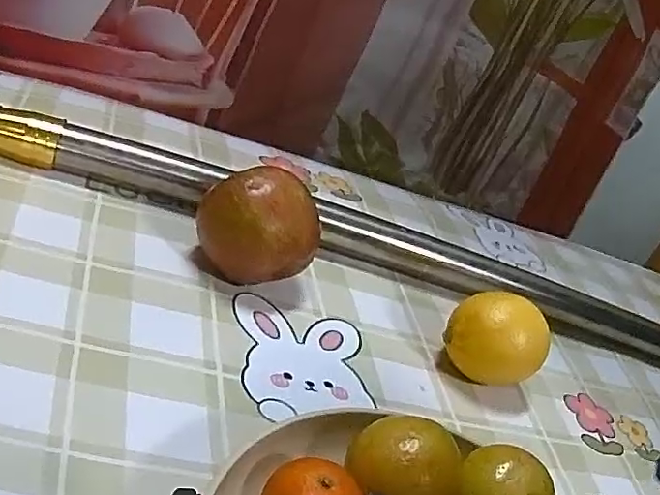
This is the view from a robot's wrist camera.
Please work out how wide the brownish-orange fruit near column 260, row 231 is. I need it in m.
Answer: I'd estimate 0.064 m.
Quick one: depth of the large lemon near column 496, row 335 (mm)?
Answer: 386 mm from the camera.
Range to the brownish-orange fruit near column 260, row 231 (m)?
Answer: Close to 0.362 m.
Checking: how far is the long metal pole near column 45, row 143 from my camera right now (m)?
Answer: Estimated at 0.393 m.
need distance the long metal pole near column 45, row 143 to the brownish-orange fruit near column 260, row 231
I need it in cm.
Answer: 14.2 cm
